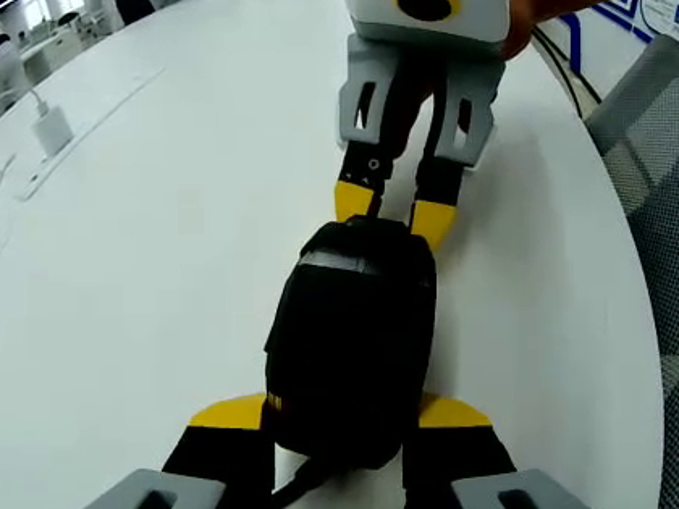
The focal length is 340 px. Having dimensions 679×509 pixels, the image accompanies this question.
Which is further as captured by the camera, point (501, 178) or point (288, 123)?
point (288, 123)

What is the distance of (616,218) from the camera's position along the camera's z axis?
0.676ft

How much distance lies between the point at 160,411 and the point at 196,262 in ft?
0.308

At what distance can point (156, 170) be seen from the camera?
0.860 ft

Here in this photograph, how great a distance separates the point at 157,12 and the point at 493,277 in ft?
4.583

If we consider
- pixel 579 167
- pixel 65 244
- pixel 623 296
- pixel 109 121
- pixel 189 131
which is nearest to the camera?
pixel 623 296

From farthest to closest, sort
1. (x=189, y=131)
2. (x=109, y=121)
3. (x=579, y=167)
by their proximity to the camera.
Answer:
(x=109, y=121), (x=189, y=131), (x=579, y=167)

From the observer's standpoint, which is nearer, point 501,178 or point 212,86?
point 501,178

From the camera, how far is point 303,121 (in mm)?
289

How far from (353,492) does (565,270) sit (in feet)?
0.576

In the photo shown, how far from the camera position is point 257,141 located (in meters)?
0.275

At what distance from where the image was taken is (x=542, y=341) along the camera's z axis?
15.7 centimetres

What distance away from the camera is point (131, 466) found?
4.91 inches

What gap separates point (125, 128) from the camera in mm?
319

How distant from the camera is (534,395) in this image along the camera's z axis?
0.140 m

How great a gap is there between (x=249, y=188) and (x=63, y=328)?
171 millimetres

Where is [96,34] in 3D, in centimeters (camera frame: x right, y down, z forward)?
(-326.7, -284.3, 294.3)

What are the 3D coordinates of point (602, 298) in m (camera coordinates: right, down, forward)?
(0.165, 0.030, 0.168)

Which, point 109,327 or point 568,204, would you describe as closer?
point 109,327

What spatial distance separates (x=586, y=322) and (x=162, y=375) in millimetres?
239

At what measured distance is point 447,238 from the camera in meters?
0.203

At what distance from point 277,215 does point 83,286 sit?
0.152 metres

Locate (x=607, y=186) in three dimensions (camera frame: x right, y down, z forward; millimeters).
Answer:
(234, -57, 228)
